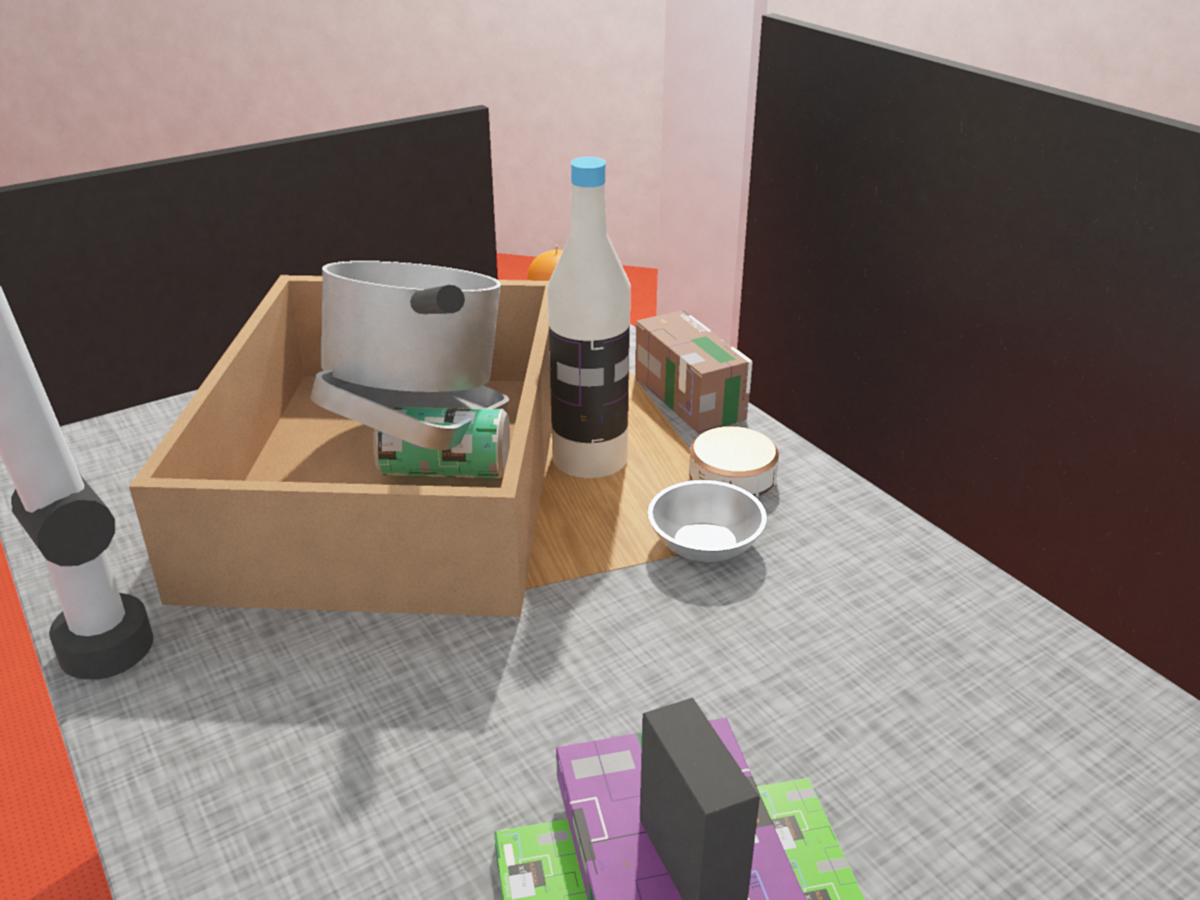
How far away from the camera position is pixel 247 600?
908mm

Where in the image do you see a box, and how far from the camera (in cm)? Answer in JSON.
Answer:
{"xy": [692, 371], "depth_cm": 111.9}

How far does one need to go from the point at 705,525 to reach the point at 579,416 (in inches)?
6.18

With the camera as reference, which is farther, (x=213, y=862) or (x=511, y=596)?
(x=511, y=596)

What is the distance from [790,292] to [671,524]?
25.61 inches

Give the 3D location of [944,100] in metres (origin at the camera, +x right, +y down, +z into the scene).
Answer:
(0.382, -0.388, 1.221)

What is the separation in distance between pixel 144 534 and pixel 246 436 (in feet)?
0.678

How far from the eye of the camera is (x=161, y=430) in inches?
45.26

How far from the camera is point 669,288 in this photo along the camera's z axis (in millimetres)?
2708

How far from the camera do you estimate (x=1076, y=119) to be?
3.586 feet

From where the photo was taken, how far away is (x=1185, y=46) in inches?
118.28

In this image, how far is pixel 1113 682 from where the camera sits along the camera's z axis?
84.1 cm

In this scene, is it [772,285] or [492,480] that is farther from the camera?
[772,285]

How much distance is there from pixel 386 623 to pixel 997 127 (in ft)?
2.685

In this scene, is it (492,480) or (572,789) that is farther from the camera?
(492,480)

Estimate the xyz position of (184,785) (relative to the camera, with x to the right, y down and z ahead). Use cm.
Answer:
(-28.7, 23.1, 75.8)

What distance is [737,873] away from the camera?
1.988ft

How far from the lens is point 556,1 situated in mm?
3343
